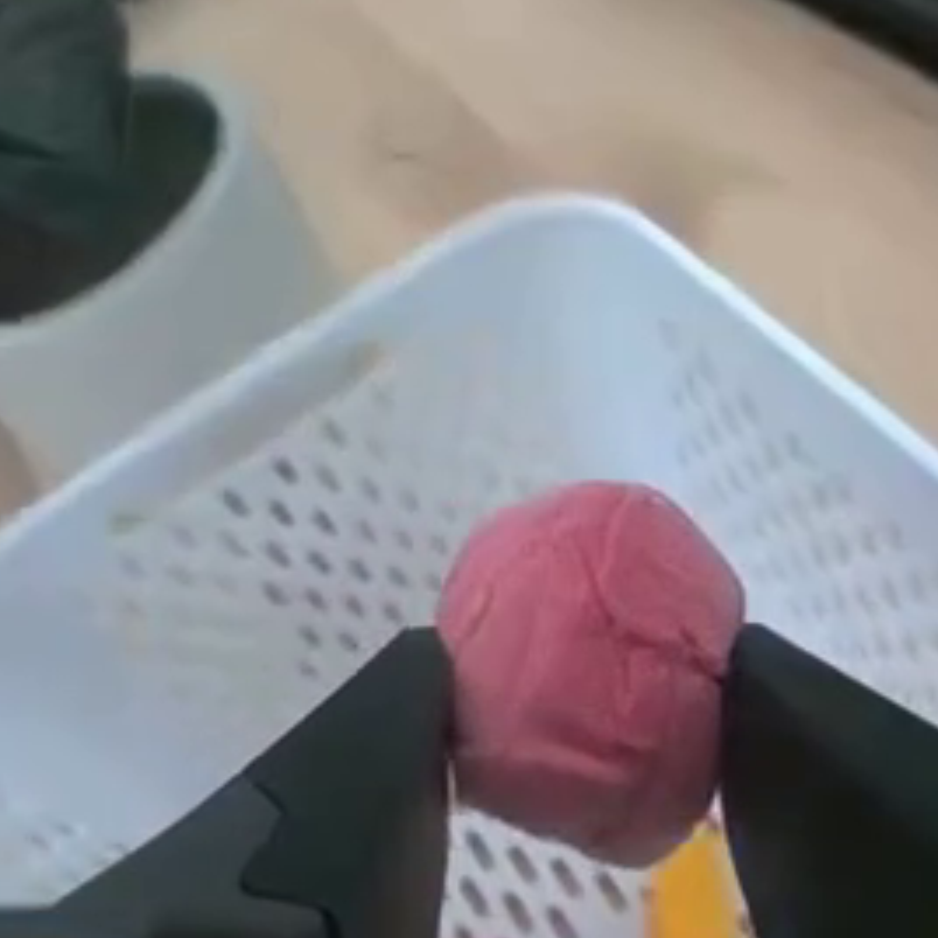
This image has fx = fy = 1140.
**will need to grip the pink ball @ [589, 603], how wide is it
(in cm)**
~2.4 centimetres

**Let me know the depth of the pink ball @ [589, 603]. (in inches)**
~3.8 inches

